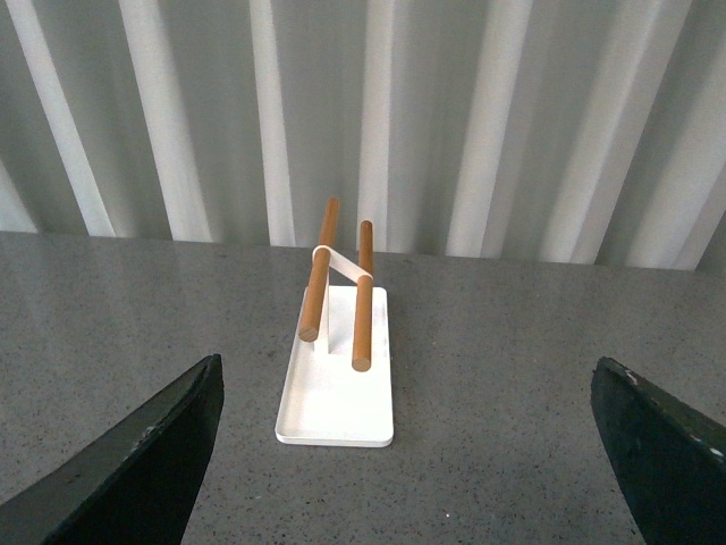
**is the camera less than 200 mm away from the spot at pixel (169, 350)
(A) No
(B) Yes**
(A)

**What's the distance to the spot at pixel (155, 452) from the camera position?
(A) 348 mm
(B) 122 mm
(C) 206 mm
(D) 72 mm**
(D)

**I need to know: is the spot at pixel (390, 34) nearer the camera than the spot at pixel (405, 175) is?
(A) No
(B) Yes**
(B)

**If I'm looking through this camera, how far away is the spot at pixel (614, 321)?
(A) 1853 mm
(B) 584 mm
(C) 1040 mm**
(B)

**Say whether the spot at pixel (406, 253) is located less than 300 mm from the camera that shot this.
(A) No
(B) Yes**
(A)

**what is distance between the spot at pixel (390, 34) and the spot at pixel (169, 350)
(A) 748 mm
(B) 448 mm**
(B)

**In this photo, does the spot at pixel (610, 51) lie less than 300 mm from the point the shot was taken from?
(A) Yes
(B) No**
(B)

